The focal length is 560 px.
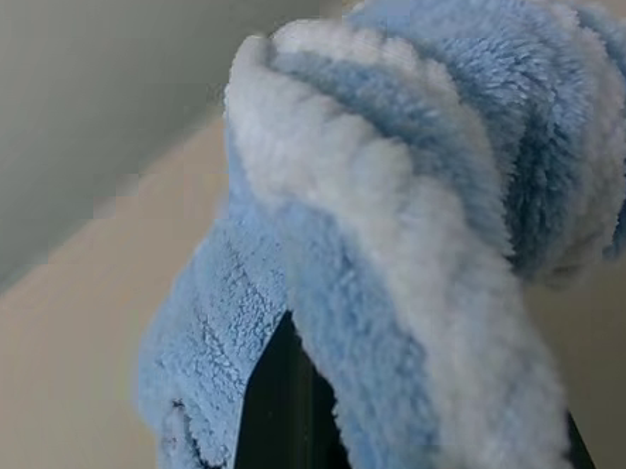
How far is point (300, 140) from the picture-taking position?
0.212 feet

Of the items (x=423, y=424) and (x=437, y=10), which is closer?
(x=423, y=424)

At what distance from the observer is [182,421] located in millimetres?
121

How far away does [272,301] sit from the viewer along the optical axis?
9.9cm

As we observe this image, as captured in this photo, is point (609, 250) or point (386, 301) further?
point (609, 250)

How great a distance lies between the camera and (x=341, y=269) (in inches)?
2.48

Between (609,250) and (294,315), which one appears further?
(609,250)

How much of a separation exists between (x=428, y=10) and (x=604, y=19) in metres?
0.026

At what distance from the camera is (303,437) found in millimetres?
61

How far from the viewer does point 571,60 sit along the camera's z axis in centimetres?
7.6

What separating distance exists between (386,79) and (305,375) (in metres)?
0.039

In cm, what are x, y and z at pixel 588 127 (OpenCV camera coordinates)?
(3.9, -1.5, 7.7)

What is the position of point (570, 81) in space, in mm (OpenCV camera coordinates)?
(36, -22, 77)

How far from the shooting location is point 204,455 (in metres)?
0.116

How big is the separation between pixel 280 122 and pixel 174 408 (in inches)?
3.18

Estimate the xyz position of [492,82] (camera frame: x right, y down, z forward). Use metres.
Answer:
(0.026, -0.022, 0.078)

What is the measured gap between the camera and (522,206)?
0.083 m

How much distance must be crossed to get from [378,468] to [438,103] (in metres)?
0.044

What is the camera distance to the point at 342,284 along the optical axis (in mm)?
63
